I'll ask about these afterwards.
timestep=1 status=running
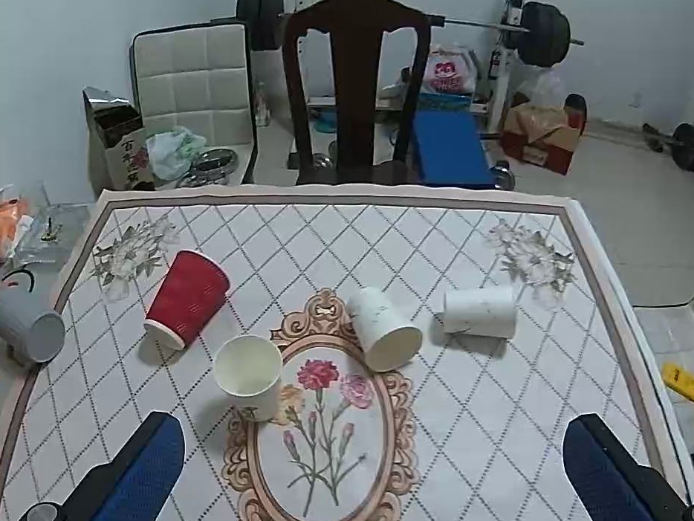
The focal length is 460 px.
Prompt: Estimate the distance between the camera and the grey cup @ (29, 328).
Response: 457 mm.

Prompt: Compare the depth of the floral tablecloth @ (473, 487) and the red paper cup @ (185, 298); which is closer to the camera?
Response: The floral tablecloth.

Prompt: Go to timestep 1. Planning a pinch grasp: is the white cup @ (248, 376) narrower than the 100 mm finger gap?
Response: Yes.

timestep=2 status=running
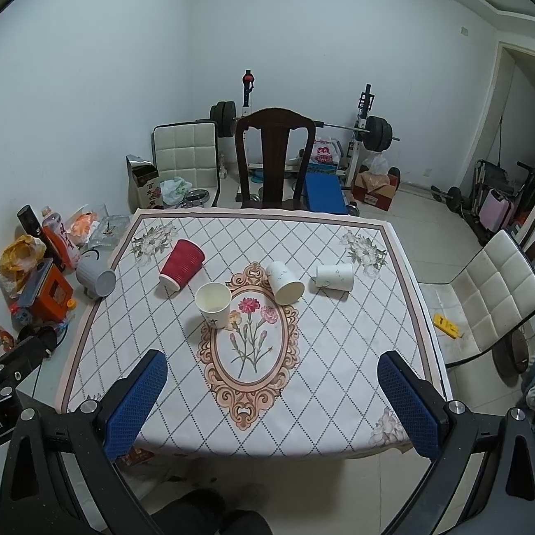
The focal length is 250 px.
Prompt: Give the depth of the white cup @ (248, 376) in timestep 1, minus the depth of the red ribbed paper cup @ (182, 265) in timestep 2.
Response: -97 mm.

